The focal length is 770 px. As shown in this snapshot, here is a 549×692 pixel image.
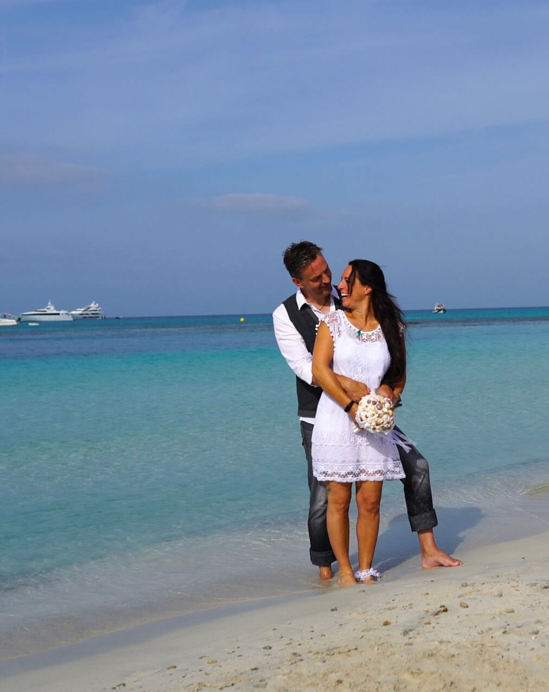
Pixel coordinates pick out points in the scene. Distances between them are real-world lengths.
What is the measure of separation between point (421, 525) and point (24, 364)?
76.3 feet

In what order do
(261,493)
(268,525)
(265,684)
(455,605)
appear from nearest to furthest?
(265,684), (455,605), (268,525), (261,493)

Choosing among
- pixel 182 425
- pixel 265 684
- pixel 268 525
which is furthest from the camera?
pixel 182 425

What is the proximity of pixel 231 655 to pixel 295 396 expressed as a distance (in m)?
11.6

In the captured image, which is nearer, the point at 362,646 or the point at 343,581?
the point at 362,646

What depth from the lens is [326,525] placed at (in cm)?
446

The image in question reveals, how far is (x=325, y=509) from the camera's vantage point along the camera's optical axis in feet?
14.6

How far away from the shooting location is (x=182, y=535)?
5816 mm

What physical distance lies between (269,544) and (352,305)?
216 centimetres

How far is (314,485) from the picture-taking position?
14.6ft

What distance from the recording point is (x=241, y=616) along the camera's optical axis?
3.86 metres

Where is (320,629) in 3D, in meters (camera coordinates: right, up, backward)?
(0.19, -1.21, -3.28)

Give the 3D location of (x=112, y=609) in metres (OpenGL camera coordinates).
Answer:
(-0.91, -1.48, -4.34)

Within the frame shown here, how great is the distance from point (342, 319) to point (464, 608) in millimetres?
1545

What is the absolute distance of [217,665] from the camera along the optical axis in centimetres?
301

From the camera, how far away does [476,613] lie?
3188 millimetres

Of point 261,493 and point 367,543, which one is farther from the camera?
point 261,493

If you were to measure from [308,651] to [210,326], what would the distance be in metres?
74.2

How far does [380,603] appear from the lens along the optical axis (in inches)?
142

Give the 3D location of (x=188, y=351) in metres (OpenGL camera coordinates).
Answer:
(-3.60, -0.22, -32.28)

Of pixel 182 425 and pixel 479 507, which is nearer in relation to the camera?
pixel 479 507

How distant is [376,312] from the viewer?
4.12m

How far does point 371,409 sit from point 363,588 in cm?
101
